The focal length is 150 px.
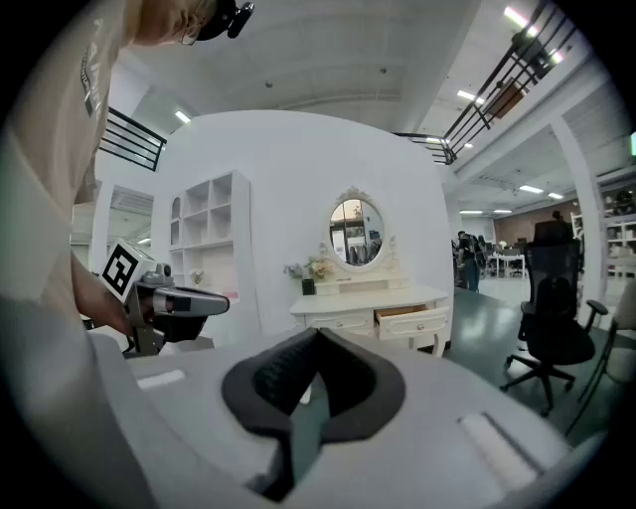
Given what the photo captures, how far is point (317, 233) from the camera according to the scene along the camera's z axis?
130.6 cm

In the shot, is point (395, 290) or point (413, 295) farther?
point (395, 290)

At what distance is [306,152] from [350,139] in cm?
46.4

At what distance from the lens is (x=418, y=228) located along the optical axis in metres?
1.206

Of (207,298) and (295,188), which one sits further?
(295,188)

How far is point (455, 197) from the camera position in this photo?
2950mm

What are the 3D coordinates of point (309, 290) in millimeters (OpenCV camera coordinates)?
(-82, 310, 1184)

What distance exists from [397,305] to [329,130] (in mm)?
1714

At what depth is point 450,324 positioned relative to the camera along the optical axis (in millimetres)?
1167

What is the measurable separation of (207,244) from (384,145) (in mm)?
1963

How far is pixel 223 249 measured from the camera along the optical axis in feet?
4.517

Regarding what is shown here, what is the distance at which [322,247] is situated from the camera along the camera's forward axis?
4.149ft

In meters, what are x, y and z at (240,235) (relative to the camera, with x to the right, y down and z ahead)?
(-0.705, -0.154, 1.251)

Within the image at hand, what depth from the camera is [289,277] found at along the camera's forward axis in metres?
1.336

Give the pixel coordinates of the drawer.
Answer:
[410, 318]

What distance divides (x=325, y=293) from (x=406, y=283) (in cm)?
64.8

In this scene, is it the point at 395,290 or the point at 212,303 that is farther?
the point at 395,290

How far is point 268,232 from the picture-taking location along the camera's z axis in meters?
1.379
